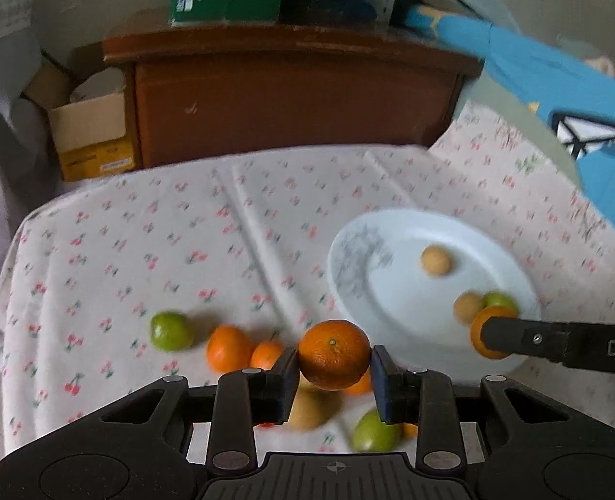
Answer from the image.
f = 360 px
How far does the camera sit from the desk at (110, 243)?
Answer: 30.0 centimetres.
Which is farther away in this picture, the round orange at (334, 353) or the spot at (123, 291)?
Answer: The spot at (123, 291).
Can you see whether the spot at (142, 10) or the spot at (565, 244) is farther from the camera?
Answer: The spot at (142, 10).
